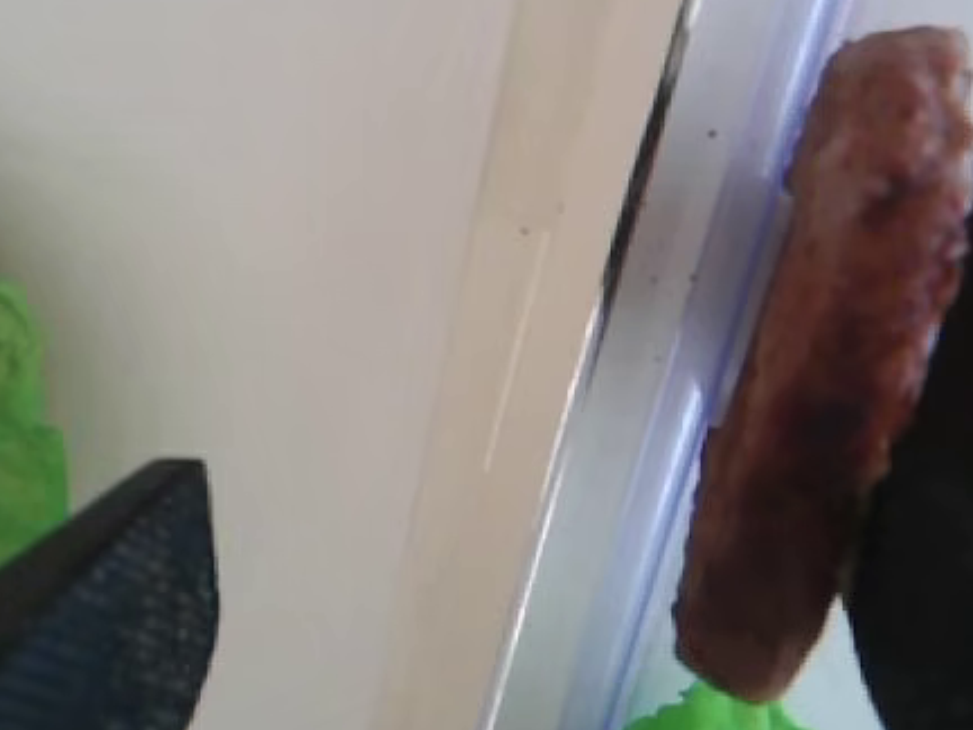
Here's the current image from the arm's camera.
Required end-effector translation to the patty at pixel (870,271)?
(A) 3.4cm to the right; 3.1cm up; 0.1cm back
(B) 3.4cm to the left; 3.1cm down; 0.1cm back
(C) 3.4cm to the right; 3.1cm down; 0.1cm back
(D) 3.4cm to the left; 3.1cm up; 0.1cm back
A
